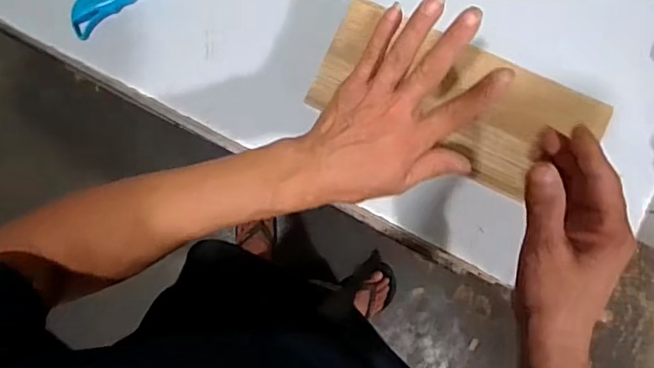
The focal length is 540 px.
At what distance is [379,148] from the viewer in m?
0.420

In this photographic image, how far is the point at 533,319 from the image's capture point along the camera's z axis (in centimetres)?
39.0

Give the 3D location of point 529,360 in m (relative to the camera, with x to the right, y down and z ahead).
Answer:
(0.142, 0.124, 0.402)

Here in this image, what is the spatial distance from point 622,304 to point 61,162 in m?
1.656

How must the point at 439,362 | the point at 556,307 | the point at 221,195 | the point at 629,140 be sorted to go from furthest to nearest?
1. the point at 439,362
2. the point at 629,140
3. the point at 221,195
4. the point at 556,307

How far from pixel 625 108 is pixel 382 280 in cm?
93.0

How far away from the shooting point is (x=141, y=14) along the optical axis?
59.9 cm

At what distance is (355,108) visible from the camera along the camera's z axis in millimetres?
417

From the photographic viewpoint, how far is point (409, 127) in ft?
1.361

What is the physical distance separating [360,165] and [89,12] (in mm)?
380

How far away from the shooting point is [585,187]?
0.402 meters

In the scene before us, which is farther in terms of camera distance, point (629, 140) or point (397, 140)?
point (629, 140)

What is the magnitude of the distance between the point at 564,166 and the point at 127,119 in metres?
1.560

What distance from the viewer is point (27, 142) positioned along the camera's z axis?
1548mm

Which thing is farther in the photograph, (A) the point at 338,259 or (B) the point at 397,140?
(A) the point at 338,259

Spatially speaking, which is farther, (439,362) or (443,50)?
(439,362)

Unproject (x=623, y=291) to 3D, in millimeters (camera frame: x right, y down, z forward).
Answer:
(778, 279, 1508)

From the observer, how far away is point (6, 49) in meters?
1.415

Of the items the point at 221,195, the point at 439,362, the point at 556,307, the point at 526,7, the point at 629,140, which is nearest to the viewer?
the point at 556,307

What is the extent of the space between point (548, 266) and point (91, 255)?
322 millimetres

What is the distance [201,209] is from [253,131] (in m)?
0.208

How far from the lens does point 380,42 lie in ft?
1.359

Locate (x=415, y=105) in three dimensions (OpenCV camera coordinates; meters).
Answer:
(0.066, -0.059, 0.409)
